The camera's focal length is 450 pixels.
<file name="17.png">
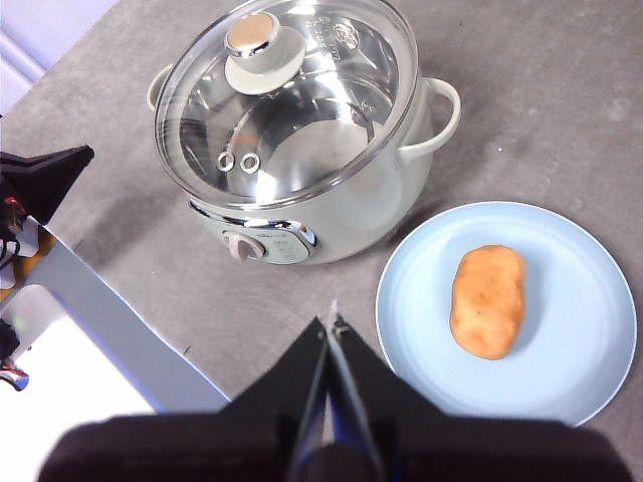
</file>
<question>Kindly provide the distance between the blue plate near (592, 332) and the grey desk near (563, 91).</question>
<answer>25.4 cm</answer>
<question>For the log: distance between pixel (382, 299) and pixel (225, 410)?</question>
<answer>33.7 cm</answer>
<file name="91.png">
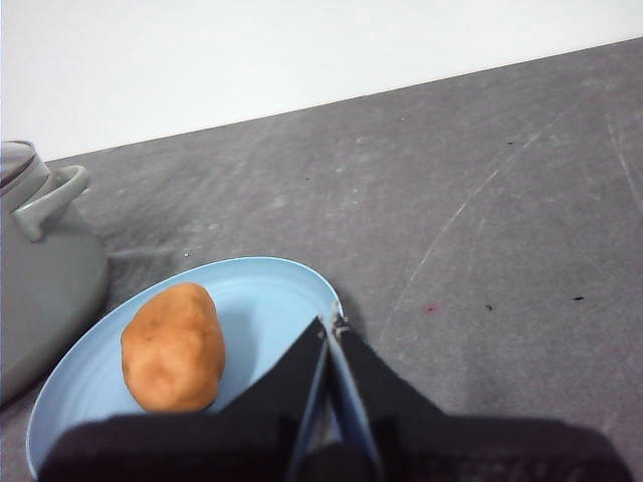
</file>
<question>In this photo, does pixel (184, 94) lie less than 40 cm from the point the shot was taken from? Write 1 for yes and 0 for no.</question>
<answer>0</answer>
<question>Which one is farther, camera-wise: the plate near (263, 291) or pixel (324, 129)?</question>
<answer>pixel (324, 129)</answer>
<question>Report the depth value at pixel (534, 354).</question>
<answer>25.8 cm</answer>
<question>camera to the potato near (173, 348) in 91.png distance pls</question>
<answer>25.4 cm</answer>
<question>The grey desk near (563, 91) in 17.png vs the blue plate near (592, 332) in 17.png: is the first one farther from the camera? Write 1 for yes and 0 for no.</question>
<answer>1</answer>
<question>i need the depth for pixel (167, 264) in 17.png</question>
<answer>51.6 cm</answer>
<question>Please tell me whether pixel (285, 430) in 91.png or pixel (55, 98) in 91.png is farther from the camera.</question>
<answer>pixel (55, 98) in 91.png</answer>
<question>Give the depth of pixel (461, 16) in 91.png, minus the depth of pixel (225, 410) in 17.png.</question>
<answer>59.0 cm</answer>
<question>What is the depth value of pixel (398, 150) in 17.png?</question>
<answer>35.2 cm</answer>
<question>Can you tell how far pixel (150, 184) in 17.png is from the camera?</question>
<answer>57.7 cm</answer>
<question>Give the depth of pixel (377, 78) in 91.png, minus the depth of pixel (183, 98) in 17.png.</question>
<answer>30.1 cm</answer>
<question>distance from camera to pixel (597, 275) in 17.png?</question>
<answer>37.9 cm</answer>
